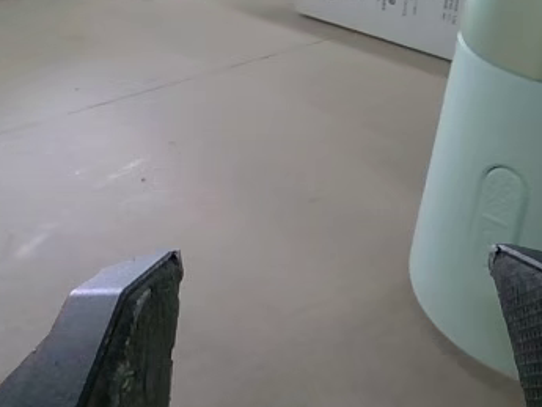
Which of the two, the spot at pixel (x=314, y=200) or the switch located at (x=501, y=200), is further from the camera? Probably the spot at pixel (x=314, y=200).
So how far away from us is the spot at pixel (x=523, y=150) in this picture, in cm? Maybe 12.7 cm.
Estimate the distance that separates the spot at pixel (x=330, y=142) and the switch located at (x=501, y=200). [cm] ~13.6 cm
